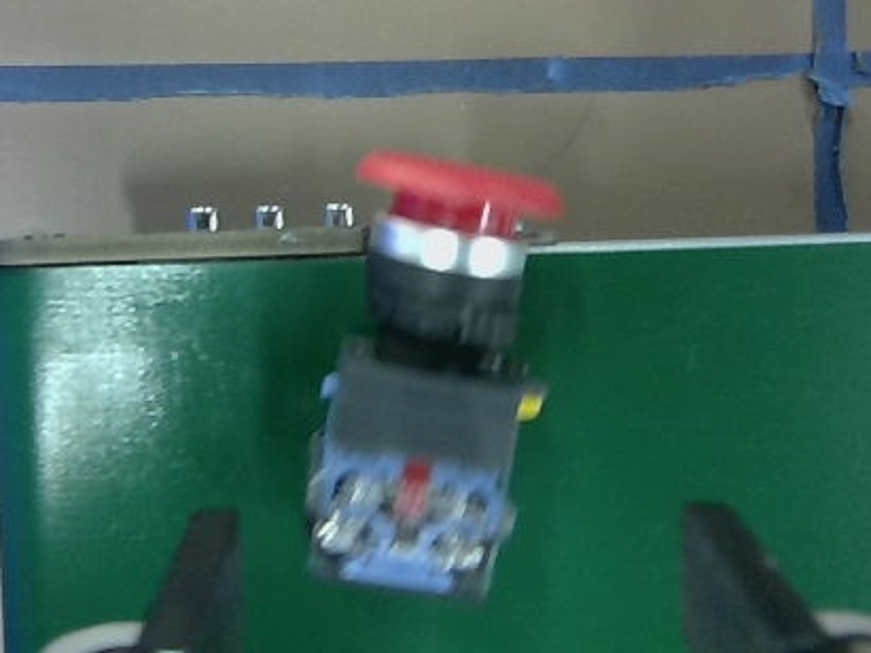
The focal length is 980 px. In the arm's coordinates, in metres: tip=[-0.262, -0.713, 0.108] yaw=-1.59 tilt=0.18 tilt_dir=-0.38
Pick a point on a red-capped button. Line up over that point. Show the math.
Red-capped button: at (441, 193)
Going straight down, the gripper lands at: (432, 500)
Offset right in the picture ~ 0.004 m
Offset up in the picture ~ 0.061 m
Picture right, in the arm's axes = (cos(yaw), sin(yaw)) = (cos(-1.59), sin(-1.59)) = (-0.019, -1.000)
Picture up, in the arm's axes = (-sin(yaw), cos(yaw)) = (1.000, -0.019)
Move = offset right * picture right + offset up * picture up = 0.004 * (-0.019, -1.000) + 0.061 * (1.000, -0.019) = (0.061, -0.005) m
Goal = tip + move = (-0.262, -0.713) + (0.061, -0.005) = (-0.201, -0.718) m
Length of the move = sqrt(0.061**2 + (-0.005)**2) = 0.061 m
Lined up already (within 0.02 m)? 0.061 >= 0.02, so no
